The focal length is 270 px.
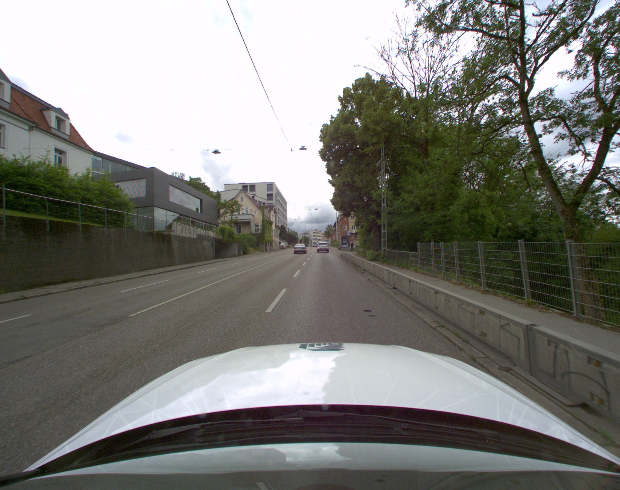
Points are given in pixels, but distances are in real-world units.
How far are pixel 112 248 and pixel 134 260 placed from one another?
186 cm

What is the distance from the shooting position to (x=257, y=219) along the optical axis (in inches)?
2336

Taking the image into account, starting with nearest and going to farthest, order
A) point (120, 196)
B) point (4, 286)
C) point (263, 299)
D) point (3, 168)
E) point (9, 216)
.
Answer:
point (263, 299) → point (4, 286) → point (9, 216) → point (3, 168) → point (120, 196)

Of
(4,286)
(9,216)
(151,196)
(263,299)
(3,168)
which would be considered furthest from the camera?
(151,196)

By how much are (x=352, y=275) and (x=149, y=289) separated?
815 cm

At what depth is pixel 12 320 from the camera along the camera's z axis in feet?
20.8

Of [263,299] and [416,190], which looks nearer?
[263,299]

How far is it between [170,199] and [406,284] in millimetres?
33446

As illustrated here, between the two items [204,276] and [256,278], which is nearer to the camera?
[256,278]

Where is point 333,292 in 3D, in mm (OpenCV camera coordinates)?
(739, 1406, 8174)

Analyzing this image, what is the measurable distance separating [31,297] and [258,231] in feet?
180

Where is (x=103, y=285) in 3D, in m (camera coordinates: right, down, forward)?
(-9.37, 1.80, 12.61)

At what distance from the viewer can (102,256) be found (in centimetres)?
1501

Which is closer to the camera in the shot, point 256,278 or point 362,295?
point 362,295

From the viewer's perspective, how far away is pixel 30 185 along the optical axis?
46.1ft

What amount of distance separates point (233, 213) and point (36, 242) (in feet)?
132

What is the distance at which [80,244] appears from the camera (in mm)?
13750

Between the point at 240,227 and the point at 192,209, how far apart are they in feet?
79.9

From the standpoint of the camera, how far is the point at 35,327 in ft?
18.4

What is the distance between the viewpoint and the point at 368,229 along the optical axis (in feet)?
97.0

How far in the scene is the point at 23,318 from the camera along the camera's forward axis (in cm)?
659

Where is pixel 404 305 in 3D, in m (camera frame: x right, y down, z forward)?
(2.25, 1.40, 6.32)

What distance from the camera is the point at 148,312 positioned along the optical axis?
20.8ft
